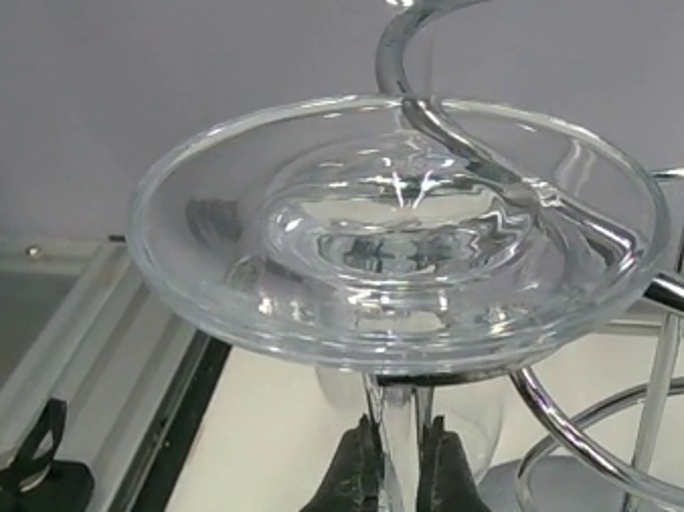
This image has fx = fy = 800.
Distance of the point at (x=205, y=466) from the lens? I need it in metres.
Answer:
0.39 metres
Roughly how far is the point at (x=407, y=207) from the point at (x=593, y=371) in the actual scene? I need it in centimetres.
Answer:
30 centimetres
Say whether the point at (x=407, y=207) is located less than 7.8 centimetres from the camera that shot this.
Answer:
nope
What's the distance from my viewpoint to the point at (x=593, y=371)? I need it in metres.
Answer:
0.41 metres
